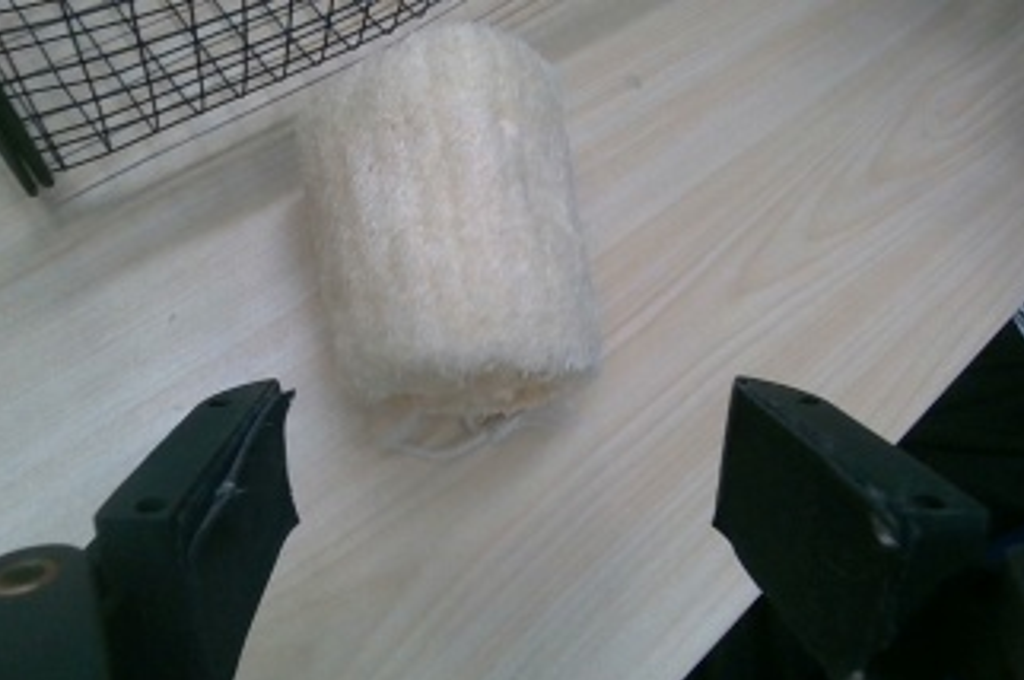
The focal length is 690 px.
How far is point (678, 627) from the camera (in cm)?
18.9
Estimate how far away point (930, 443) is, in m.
0.288
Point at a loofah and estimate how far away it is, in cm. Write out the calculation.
Location: (430, 131)
Opposite edges: (318, 252), (575, 207)
Size in the image = √((575 − 318)² + (252 − 207)²) = 261 px
Physical size ≈ 5.8 cm
Depth = focal length × physical size ÷ size in the image = 690 × 5.8 ÷ 261 = 15.3 cm
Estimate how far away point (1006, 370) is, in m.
0.310
